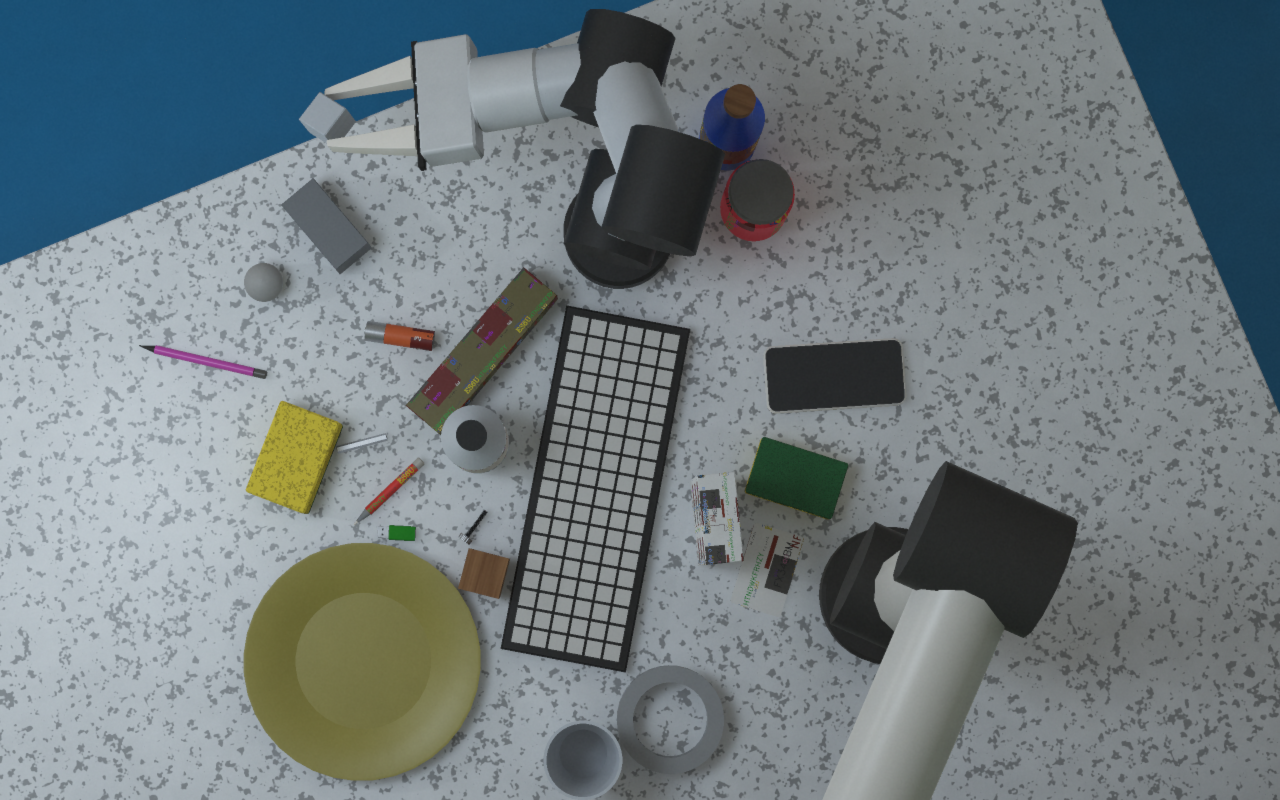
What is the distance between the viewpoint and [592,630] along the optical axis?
2515 millimetres

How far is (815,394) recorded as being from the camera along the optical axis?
2.545m

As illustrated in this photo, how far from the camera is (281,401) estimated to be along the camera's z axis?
250.4cm

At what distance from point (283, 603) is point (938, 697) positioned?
79.7 centimetres

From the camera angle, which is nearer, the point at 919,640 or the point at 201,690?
the point at 919,640

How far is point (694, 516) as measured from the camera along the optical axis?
2.520 meters

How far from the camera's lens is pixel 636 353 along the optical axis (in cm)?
253.6

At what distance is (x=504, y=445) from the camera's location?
244.7cm

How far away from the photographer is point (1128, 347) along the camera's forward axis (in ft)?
8.407

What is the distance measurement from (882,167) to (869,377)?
220 mm

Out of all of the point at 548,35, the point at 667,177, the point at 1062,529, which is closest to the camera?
the point at 1062,529

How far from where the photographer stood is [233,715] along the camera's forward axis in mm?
2520

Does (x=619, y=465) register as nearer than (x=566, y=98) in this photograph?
No

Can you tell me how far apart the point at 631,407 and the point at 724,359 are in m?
0.110

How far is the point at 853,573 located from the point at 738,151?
1.430 ft

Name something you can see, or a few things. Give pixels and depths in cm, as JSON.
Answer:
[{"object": "bottle", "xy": [733, 124], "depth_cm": 238.5}, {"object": "box", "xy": [716, 518], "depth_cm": 237.4}]

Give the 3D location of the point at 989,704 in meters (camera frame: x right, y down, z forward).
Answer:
(0.358, 0.312, 2.534)

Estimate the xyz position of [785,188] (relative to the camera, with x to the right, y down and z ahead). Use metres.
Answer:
(0.144, -0.209, 2.444)
